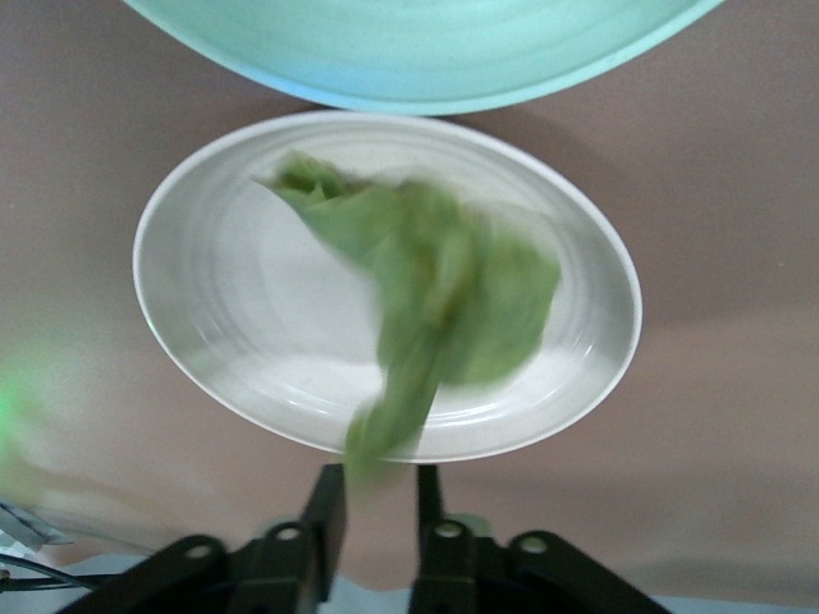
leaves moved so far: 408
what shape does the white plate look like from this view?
a wide oval
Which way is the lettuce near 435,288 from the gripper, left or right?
right
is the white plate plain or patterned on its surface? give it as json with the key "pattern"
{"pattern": "plain"}
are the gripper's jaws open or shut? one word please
open
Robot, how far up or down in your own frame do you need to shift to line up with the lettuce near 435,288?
Around 6.5 centimetres up, I think.
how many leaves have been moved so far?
408 leaves
